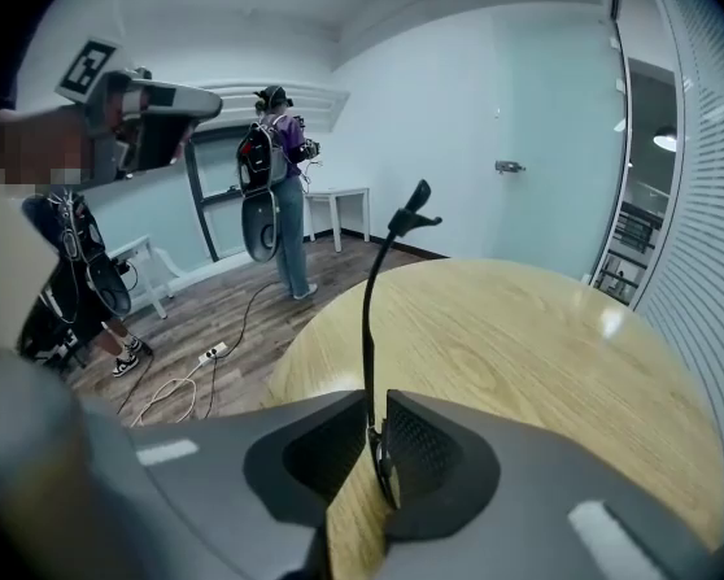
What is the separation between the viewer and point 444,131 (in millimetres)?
1329

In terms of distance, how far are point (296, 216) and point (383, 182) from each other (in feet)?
4.221

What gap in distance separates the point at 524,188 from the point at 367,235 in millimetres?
1936

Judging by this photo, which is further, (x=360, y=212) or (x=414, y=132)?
(x=360, y=212)

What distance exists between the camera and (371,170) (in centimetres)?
214.2

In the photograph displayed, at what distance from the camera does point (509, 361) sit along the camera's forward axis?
0.162 metres

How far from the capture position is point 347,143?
2.250 metres

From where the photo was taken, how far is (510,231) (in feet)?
4.075

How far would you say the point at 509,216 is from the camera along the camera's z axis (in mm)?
1207

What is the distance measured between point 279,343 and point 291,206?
0.897 meters

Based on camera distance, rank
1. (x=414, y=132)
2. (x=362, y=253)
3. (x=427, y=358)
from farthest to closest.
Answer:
(x=362, y=253) → (x=414, y=132) → (x=427, y=358)

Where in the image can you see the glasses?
(369, 291)

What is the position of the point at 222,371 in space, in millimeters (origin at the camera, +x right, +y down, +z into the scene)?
(-846, 482, 1001)

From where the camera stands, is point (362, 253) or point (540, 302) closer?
point (540, 302)

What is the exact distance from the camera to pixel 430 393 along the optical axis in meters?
0.150

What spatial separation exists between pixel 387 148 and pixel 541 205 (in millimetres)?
1604

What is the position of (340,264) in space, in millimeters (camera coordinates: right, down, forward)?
(-233, -282, 2115)

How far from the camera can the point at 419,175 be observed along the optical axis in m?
1.712
